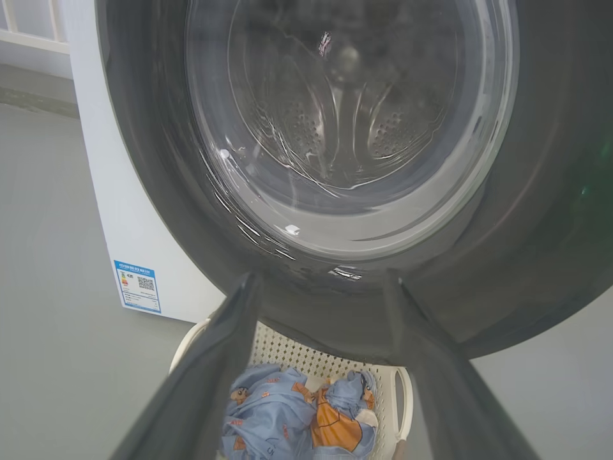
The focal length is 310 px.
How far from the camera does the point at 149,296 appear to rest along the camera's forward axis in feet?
1.781

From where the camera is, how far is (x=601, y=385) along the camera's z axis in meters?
0.636

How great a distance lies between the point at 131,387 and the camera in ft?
1.570

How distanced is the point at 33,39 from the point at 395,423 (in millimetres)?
1585

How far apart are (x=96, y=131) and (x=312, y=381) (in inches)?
18.93

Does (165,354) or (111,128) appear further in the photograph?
(165,354)

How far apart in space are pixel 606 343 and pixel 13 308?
1.354 metres

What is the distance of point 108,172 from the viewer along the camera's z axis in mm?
423

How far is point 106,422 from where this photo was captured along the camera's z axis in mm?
433

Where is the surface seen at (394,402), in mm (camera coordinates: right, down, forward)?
(117, 230, 396)

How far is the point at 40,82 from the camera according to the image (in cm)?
122.8

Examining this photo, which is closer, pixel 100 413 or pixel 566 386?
pixel 100 413

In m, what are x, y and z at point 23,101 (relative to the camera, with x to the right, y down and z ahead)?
(-0.995, -0.453, 1.161)

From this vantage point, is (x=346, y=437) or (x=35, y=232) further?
(x=35, y=232)

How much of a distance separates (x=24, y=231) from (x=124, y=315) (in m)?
0.347

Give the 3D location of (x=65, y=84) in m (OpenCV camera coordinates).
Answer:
(-0.913, -0.554, 1.257)

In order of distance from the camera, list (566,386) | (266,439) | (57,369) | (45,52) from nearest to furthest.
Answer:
(266,439) < (57,369) < (566,386) < (45,52)

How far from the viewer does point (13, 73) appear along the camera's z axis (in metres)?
1.244

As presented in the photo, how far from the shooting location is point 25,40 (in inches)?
44.88

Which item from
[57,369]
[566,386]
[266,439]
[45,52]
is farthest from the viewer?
[45,52]

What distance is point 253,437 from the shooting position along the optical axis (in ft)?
1.180

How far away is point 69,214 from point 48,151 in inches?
14.87

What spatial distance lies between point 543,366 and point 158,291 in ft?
2.707
